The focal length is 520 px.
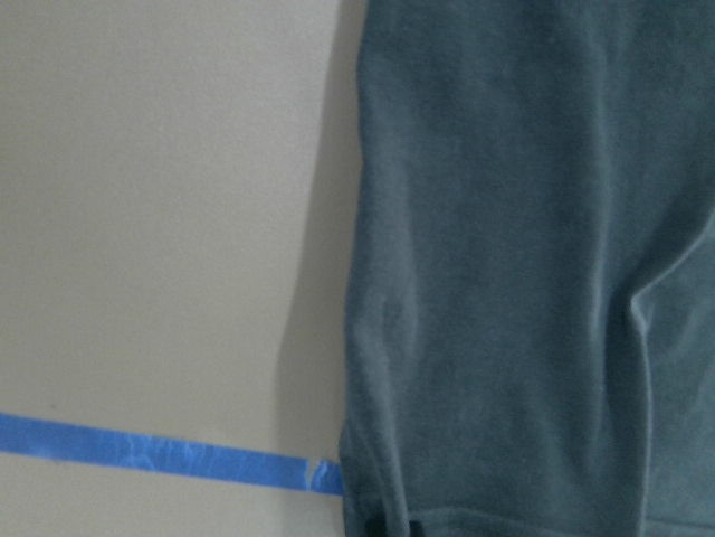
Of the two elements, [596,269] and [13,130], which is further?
[596,269]

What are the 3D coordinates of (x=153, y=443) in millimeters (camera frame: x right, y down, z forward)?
(-55, 47, 141)

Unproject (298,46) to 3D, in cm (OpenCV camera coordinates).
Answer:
(-1.6, -6.0, 13.8)

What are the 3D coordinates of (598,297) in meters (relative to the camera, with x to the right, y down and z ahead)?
(0.083, 0.009, 0.179)

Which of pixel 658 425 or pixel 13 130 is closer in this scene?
pixel 13 130

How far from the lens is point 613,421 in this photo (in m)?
0.189

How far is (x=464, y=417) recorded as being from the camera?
0.562ft

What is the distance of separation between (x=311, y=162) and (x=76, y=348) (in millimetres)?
77

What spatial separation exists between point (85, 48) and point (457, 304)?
12.3 cm

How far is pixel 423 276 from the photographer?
16.1 cm

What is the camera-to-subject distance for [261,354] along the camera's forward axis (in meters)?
0.147

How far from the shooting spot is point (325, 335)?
0.151 m

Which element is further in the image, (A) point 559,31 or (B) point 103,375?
(A) point 559,31

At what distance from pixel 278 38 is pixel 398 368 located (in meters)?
0.100

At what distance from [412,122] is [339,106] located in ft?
0.075

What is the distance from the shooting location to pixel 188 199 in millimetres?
134

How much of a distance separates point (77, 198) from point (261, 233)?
4.5 centimetres

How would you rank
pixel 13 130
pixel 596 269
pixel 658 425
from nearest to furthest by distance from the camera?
pixel 13 130, pixel 596 269, pixel 658 425

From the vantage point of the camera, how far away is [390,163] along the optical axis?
150 mm

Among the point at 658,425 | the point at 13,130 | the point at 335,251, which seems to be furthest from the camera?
the point at 658,425

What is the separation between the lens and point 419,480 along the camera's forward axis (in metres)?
0.169

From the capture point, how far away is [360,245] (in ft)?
0.493

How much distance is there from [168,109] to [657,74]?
160 millimetres
